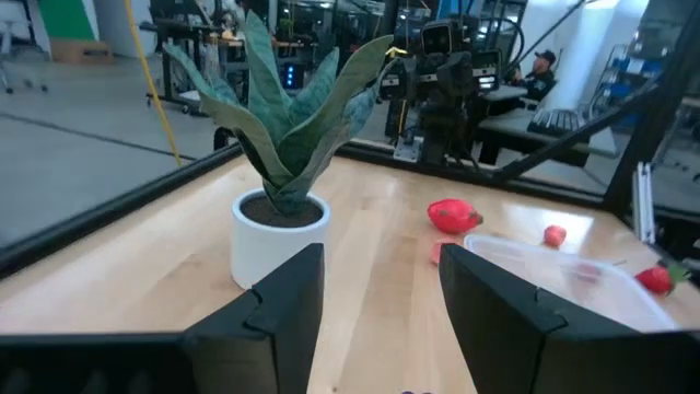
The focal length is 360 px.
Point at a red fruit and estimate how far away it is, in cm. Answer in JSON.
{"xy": [455, 218], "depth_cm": 48.8}
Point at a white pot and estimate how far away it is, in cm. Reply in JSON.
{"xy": [264, 244], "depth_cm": 31.0}
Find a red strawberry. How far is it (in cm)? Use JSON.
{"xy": [660, 278], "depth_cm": 43.4}
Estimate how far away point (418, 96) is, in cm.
58.3
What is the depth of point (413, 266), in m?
0.416
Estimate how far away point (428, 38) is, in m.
0.549
